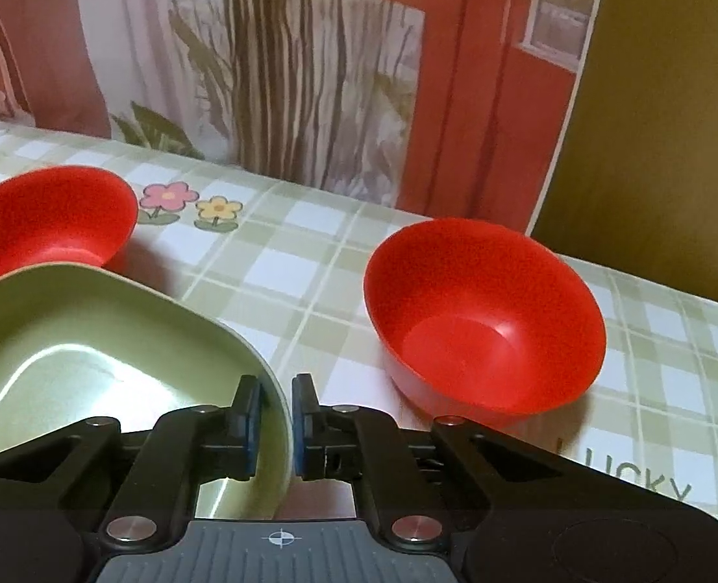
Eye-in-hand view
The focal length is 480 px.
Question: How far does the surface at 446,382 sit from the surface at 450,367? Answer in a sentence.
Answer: Measured point to point, the surface at 450,367 and the surface at 446,382 are 1 centimetre apart.

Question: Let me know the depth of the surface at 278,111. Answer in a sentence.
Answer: The depth of the surface at 278,111 is 36 centimetres.

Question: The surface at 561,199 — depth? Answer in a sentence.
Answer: The scene depth at the surface at 561,199 is 35 centimetres.

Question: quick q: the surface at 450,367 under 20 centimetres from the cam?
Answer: no

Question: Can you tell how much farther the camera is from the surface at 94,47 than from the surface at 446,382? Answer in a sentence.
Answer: The surface at 94,47 sits deeper in the scene than the surface at 446,382, by 10 centimetres.

